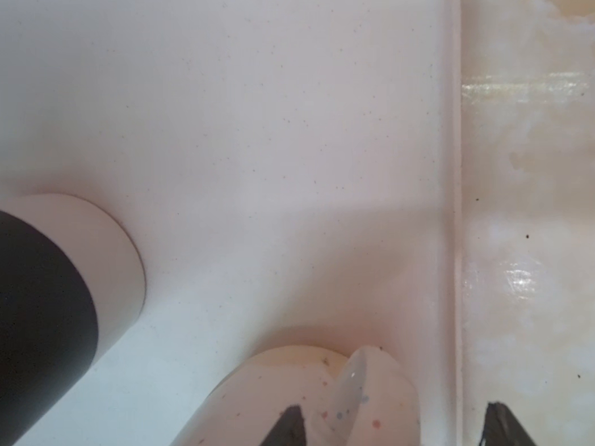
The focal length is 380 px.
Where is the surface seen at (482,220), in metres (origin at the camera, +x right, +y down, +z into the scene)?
(0.074, -0.001, 0.140)

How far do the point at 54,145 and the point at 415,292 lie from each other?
0.522ft

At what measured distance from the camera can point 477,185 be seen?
5.38 inches

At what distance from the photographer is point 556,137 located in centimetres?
12.3

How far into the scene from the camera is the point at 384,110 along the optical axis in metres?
0.138

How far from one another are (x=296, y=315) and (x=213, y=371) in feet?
0.169

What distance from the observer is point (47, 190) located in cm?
19.3

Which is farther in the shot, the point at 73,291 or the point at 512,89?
the point at 73,291

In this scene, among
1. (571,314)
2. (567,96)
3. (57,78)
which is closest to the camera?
(567,96)

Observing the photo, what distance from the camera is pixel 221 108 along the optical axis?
0.158 metres

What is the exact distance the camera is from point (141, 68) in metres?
0.163

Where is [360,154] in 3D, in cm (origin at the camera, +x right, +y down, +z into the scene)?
(2.5, -2.5, 14.6)

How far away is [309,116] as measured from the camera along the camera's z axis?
0.148 meters

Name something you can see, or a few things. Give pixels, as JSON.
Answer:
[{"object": "speckled white mug", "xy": [362, 416]}]

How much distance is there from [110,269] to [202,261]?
0.107ft

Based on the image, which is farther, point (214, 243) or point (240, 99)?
point (214, 243)

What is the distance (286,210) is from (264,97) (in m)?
0.042

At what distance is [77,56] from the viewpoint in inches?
6.70
